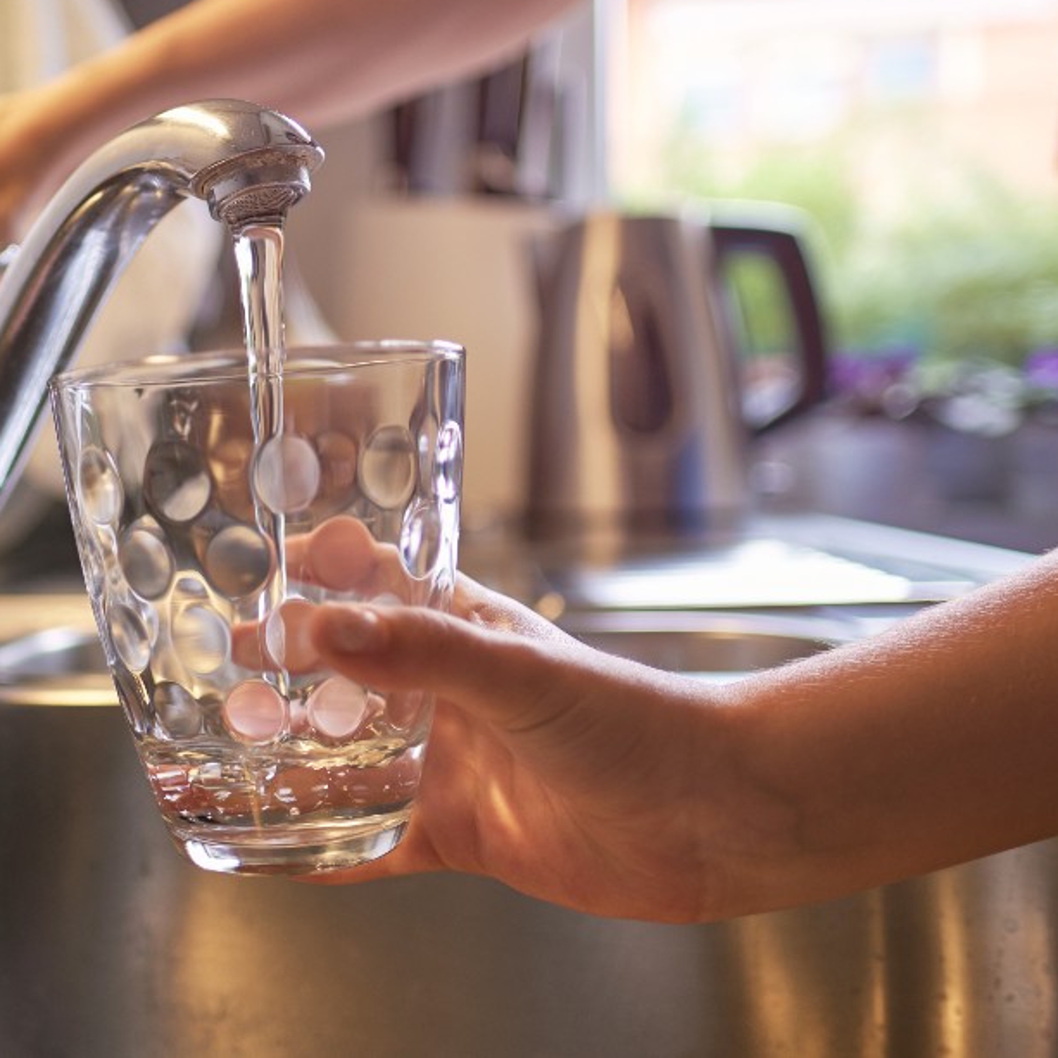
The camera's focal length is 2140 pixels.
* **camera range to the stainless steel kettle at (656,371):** 111 centimeters
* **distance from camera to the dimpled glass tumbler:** 43 centimeters
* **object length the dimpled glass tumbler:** 10 centimeters
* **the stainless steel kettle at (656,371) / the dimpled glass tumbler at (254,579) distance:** 72 centimeters
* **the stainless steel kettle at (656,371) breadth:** 17 centimeters
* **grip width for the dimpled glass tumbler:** 7 centimeters
